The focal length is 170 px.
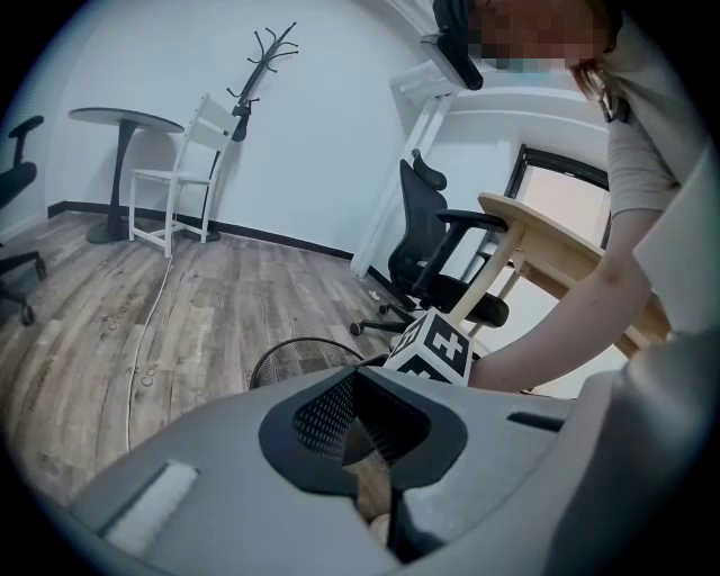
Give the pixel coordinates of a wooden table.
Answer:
(547, 241)

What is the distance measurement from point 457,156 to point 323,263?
1.57 meters

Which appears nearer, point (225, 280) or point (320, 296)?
point (225, 280)

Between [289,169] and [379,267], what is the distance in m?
1.28

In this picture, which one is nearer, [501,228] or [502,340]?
[501,228]

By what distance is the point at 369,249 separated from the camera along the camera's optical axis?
65.01 inches

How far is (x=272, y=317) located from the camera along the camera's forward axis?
2.276ft

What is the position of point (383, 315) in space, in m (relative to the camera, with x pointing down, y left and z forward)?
(0.233, -0.179, 1.159)

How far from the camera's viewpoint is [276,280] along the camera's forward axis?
0.97 m

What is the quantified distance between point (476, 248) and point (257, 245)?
1824mm

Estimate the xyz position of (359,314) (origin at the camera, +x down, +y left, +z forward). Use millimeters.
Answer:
(202, -13, 1047)

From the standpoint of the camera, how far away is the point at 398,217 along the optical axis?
1667mm

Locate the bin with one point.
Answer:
(287, 359)

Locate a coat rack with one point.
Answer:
(264, 61)

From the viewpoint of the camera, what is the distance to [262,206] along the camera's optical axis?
51.49 inches

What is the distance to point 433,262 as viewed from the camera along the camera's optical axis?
57.2cm

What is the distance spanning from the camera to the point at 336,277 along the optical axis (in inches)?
56.21

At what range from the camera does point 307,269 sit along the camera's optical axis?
131.1 cm

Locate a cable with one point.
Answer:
(147,321)

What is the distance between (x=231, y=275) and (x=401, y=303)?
4.358 feet

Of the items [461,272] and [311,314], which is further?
[461,272]
